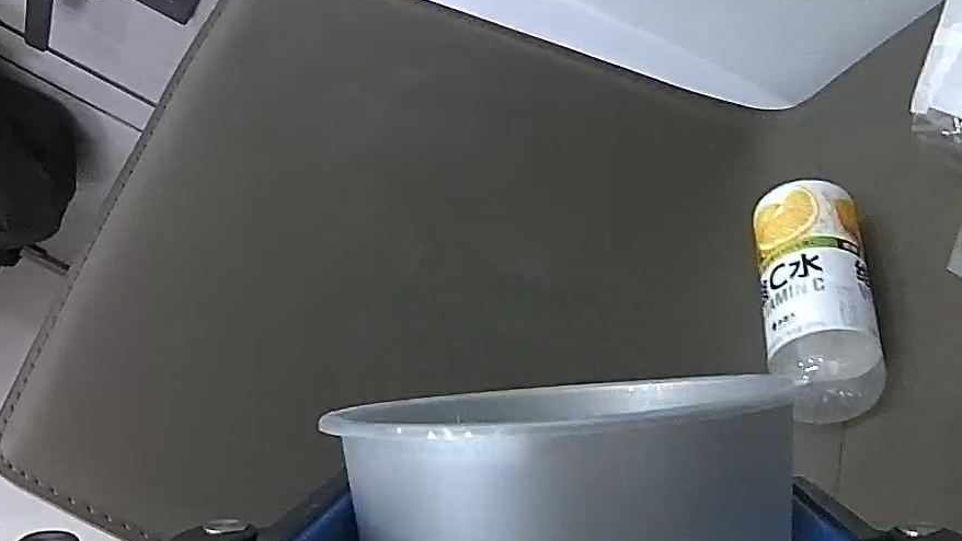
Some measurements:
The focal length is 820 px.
- I'm curious how wide the yellow-labelled bottle is.
A) 90mm
B) 57mm
- B
- Camera distance of the yellow-labelled bottle?
A) 273mm
B) 386mm
- B
